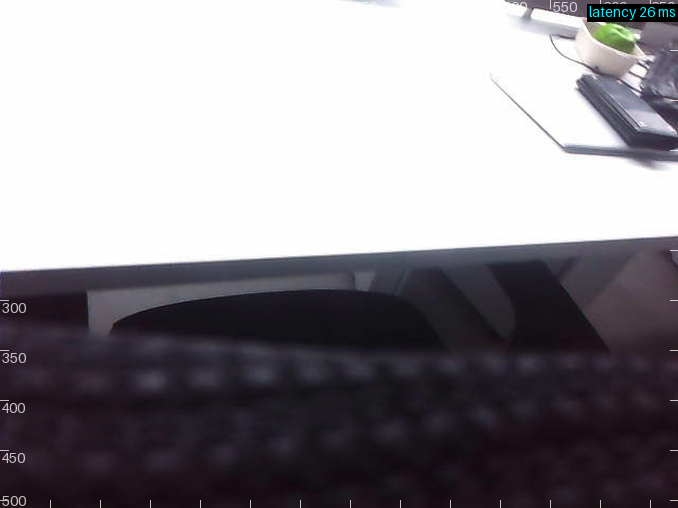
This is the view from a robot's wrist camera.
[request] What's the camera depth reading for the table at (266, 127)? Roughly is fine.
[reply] Roughly 48 cm.
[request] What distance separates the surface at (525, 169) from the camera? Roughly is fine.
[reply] Roughly 57 cm.
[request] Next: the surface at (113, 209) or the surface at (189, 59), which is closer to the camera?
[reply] The surface at (113, 209).
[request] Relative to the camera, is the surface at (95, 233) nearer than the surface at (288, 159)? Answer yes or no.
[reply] Yes.
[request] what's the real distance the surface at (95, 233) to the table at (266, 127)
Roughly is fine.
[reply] Roughly 21 cm.
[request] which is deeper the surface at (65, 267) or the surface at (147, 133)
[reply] The surface at (147, 133).
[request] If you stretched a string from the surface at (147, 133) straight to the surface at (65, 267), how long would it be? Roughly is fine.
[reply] Roughly 16 cm.
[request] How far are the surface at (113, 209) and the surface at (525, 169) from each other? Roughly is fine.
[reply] Roughly 45 cm.
